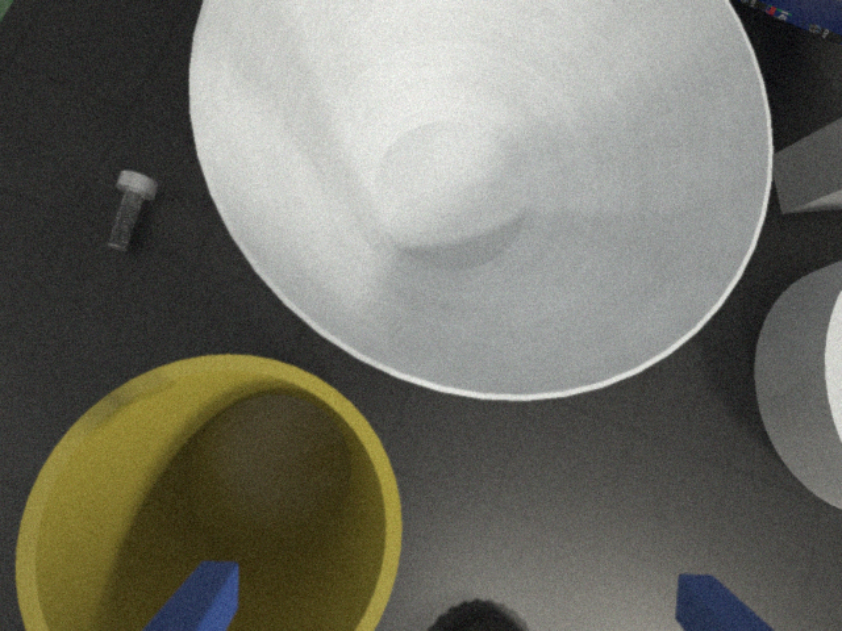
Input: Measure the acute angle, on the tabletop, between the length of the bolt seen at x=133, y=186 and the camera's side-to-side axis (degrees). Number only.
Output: 78
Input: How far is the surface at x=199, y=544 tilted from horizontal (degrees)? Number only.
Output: 83
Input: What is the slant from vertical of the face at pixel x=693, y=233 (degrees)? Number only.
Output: 31
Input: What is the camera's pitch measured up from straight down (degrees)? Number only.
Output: 13
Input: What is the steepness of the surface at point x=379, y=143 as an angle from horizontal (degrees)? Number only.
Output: 48
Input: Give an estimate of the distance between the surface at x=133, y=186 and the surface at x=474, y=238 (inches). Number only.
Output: 6.1
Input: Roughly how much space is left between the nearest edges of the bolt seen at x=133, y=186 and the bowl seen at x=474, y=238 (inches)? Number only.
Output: 2.8
